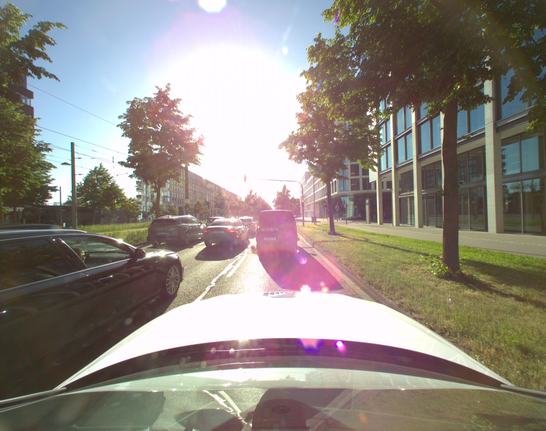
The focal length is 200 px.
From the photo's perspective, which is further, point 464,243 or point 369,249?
point 464,243

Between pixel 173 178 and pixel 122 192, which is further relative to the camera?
pixel 122 192

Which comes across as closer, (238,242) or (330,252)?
(330,252)

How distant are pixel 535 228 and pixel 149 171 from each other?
29.3m

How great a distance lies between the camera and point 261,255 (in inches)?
315

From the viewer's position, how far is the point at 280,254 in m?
7.84

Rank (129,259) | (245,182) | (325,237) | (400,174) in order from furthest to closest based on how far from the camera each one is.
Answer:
1. (400,174)
2. (245,182)
3. (325,237)
4. (129,259)

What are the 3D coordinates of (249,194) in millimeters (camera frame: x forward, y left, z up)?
(70172, 9482, 6797)

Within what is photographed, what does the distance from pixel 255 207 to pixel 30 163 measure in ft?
189

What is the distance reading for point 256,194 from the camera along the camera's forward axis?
229 feet

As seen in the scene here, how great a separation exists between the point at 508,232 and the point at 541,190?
3289 millimetres

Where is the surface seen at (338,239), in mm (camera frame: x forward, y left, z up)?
(11222, -3380, -1365)

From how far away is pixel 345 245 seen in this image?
29.6 ft

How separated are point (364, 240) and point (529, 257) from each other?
553cm

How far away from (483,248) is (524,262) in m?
3.03

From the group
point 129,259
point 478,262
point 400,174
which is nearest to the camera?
point 129,259

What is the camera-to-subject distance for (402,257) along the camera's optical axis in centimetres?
651

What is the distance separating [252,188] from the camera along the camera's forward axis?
2802 inches

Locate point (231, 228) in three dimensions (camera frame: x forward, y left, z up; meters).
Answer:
(9.76, 2.16, -0.68)

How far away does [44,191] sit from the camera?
80.9 ft

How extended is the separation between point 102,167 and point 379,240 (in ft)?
145

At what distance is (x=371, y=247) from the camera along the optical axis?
333 inches

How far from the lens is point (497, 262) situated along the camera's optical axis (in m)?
5.69
